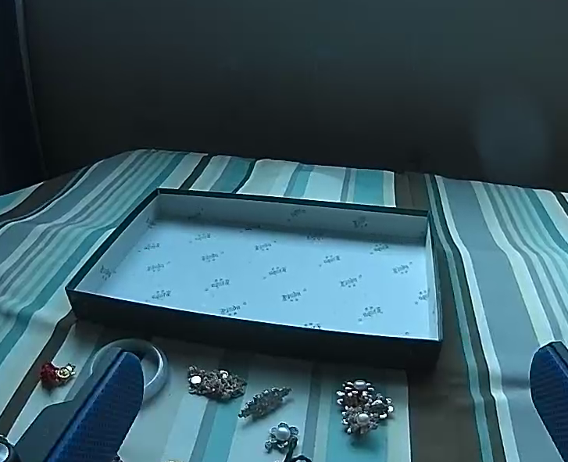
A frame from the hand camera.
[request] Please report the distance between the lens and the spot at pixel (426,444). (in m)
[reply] I'd estimate 0.305 metres.
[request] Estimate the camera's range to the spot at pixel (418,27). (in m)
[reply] 0.833 metres.
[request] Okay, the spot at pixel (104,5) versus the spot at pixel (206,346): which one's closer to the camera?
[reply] The spot at pixel (206,346) is closest.
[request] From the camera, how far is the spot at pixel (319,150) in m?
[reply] The spot at pixel (319,150) sits about 1.004 metres away.
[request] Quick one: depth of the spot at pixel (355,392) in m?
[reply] Roughly 0.338 metres.
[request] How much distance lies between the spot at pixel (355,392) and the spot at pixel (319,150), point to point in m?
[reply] Around 0.726 metres, point to point.
